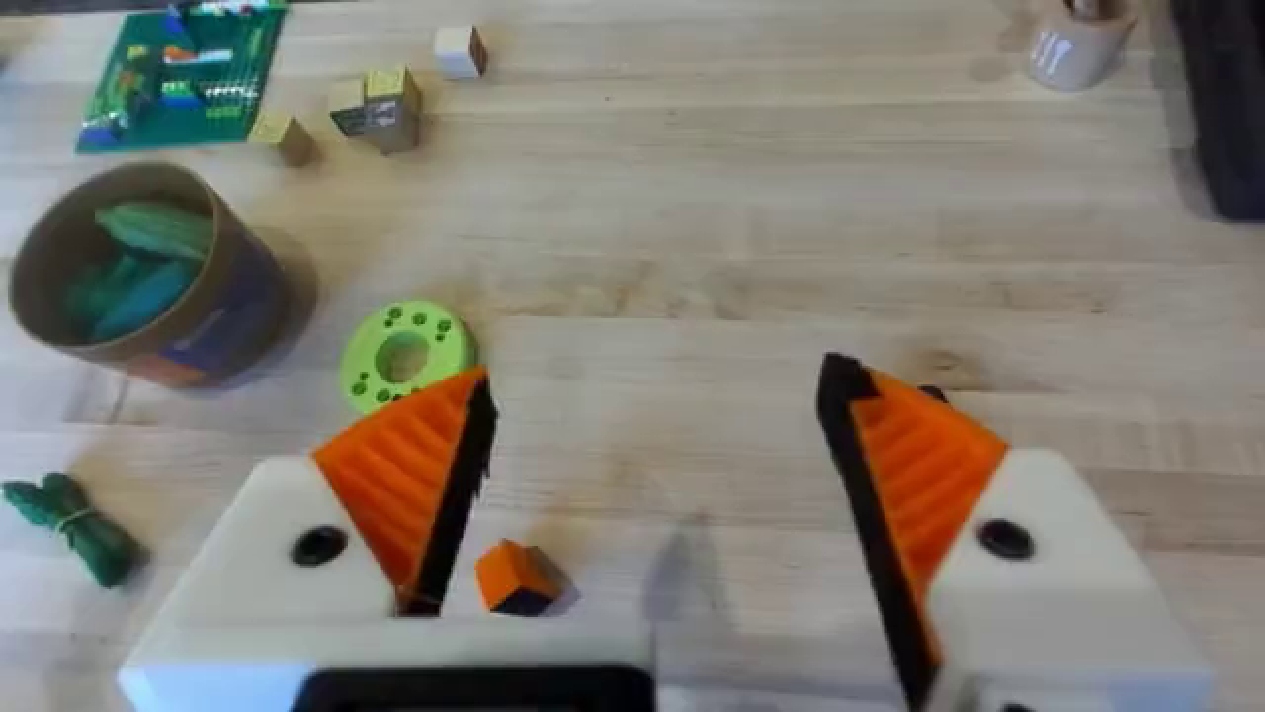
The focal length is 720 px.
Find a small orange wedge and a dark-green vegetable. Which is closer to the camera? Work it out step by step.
Small orange wedge: at (518, 580), depth ≈ 38.4 cm
Dark-green vegetable: at (72, 519), depth ≈ 48.1 cm
Comparison: 38.4 < 48.1
Answer: small orange wedge
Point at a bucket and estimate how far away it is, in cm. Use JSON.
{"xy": [147, 267], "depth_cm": 49.5}
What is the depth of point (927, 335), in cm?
48.3
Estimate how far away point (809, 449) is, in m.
0.460
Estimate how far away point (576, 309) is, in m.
0.521
